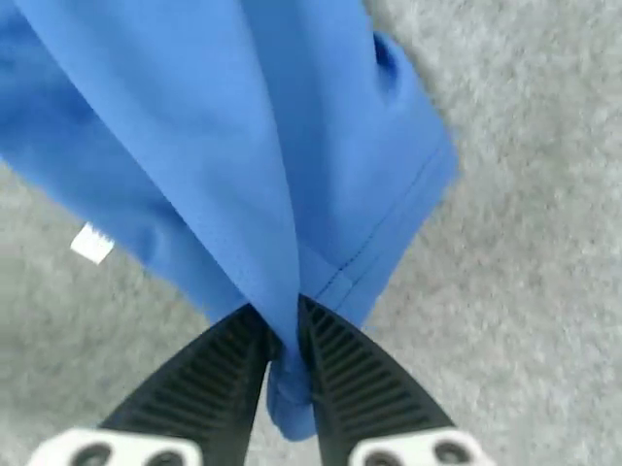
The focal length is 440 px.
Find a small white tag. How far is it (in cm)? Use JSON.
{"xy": [92, 244], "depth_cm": 20.5}
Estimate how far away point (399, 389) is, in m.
0.09
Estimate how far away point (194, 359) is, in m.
0.10
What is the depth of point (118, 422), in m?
0.08
